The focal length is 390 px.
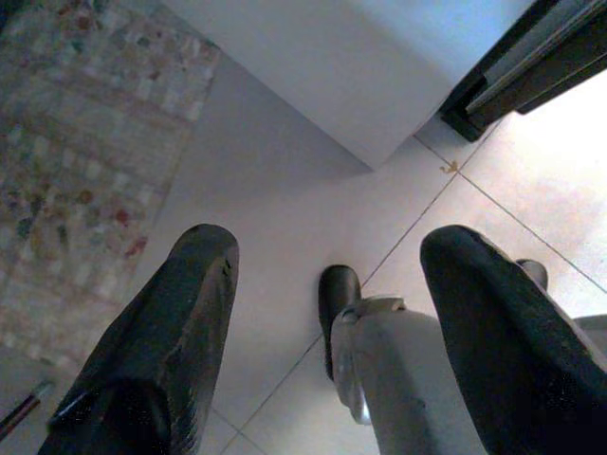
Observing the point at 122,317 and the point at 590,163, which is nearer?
the point at 122,317

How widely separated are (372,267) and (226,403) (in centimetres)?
33.3

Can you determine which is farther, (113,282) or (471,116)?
(113,282)

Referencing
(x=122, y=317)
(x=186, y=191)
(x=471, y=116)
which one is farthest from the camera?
(x=186, y=191)

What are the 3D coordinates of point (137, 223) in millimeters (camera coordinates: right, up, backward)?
(-283, 5, -652)

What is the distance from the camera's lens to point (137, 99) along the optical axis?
2.148 ft

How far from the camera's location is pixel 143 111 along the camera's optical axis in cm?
65.4

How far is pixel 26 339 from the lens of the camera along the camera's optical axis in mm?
655

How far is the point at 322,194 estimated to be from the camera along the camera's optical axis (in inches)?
24.83

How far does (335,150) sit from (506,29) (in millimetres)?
453

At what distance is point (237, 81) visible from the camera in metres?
0.645

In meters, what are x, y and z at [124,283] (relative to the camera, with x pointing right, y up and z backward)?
(-0.305, -0.098, -0.652)

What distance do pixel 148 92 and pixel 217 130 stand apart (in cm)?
13.8

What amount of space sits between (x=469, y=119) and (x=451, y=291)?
0.550m

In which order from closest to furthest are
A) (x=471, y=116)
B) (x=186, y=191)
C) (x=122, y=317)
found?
(x=122, y=317) < (x=471, y=116) < (x=186, y=191)

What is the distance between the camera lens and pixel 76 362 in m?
0.653

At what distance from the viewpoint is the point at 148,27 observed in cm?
65.5

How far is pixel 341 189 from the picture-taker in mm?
629

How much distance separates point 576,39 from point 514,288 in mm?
358

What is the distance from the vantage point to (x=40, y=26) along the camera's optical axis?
66.6cm

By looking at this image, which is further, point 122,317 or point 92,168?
point 92,168

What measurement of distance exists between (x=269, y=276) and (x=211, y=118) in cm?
28.3

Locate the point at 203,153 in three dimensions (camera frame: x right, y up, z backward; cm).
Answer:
(-17.0, 12.4, -64.9)
